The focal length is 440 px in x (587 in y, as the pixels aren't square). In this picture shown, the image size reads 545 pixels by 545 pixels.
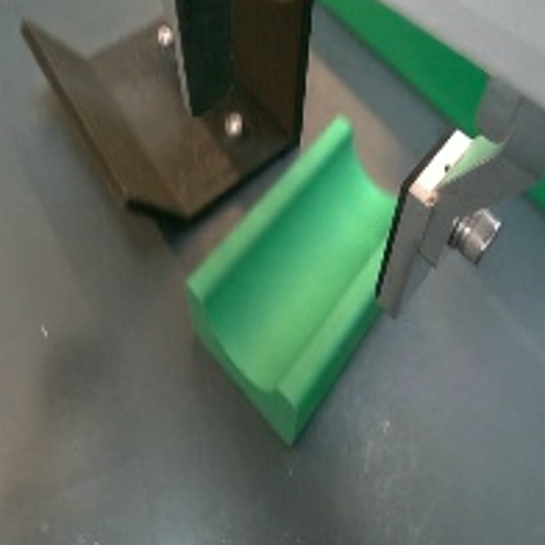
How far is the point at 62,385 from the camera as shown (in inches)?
7.42

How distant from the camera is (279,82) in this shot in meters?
0.231

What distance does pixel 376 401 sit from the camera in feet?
0.623

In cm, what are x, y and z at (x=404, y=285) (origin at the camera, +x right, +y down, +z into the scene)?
(3.9, 0.3, 12.9)

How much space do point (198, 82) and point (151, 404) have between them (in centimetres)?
10.2

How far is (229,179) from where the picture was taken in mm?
230

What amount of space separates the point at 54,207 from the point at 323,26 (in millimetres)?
197

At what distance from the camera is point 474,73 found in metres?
0.238

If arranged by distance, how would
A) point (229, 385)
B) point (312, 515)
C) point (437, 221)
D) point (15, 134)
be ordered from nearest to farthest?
point (437, 221) < point (312, 515) < point (229, 385) < point (15, 134)

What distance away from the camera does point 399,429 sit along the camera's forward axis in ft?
0.607

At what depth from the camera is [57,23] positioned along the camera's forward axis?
0.956ft

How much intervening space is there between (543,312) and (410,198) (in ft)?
0.467

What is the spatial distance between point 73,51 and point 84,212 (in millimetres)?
85

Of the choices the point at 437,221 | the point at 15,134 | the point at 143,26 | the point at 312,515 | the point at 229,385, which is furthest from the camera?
the point at 143,26

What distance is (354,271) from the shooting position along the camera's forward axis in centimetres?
19.4

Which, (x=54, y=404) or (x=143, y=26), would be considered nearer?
(x=54, y=404)

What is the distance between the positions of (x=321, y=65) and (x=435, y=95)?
0.241 ft

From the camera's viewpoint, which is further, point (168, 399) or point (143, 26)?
point (143, 26)

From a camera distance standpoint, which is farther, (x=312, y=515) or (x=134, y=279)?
(x=134, y=279)

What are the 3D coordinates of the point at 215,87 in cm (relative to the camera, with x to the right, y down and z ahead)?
(-2.3, -5.6, 17.3)

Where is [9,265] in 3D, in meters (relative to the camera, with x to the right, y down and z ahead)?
(-0.129, -0.003, 0.212)

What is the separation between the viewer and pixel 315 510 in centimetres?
17.1

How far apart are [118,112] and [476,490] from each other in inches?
8.94
